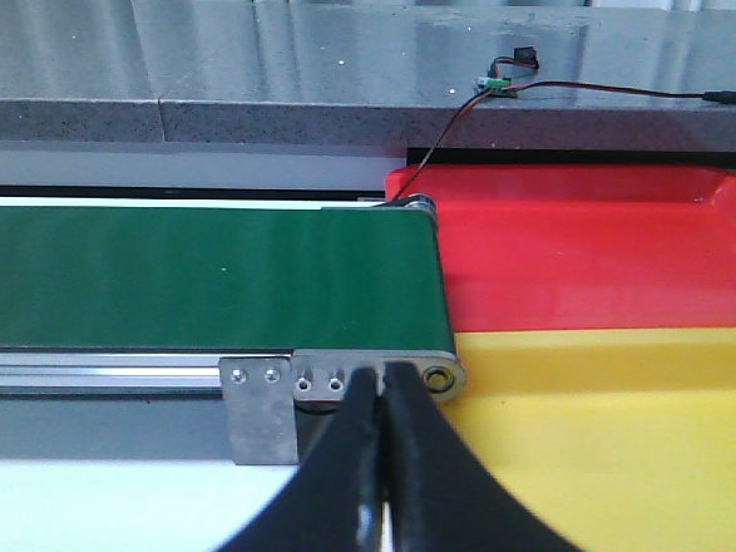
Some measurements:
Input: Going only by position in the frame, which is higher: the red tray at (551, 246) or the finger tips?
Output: The red tray at (551, 246)
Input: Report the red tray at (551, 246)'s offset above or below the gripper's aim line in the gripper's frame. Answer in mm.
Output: 112mm down
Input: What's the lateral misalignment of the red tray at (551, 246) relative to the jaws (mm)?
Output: 139mm right
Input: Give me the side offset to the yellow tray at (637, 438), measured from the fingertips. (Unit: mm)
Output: 133mm right
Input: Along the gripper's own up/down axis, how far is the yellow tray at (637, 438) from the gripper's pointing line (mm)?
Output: 141mm down
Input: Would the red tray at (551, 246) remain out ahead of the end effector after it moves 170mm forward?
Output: Yes
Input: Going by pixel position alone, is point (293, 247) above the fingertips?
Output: Yes
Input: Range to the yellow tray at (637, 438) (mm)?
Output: Approximately 331mm
